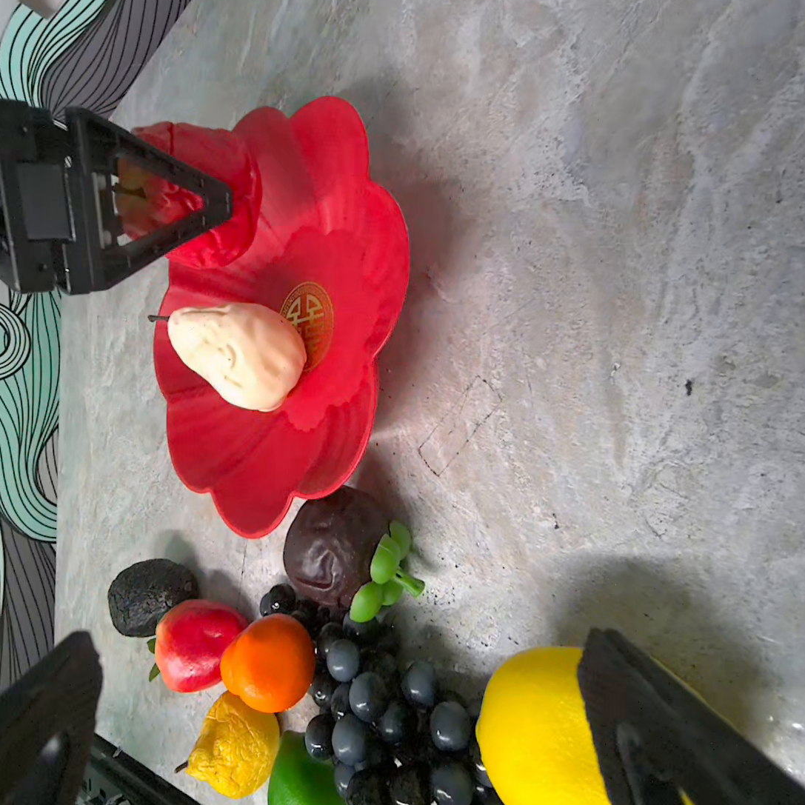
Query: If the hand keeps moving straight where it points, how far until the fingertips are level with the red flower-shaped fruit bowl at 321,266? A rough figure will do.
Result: About 0.28 m.
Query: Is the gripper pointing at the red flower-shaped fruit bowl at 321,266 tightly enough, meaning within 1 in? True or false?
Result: True.
